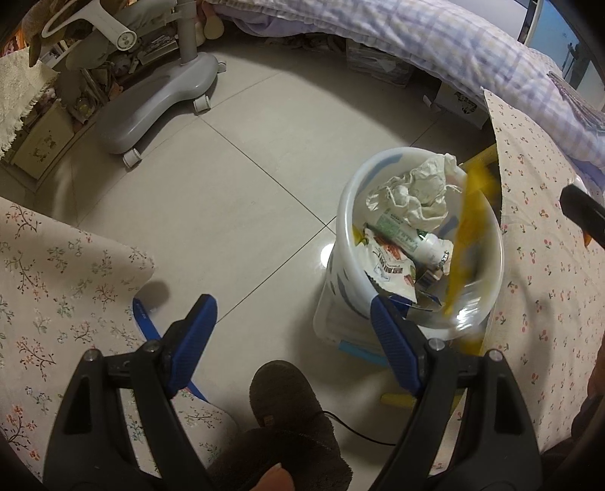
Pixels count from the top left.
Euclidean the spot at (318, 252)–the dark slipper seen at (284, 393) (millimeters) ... 292
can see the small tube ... Yes
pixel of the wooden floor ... Wooden floor not found
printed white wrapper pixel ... (390, 269)
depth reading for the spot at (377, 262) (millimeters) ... 206
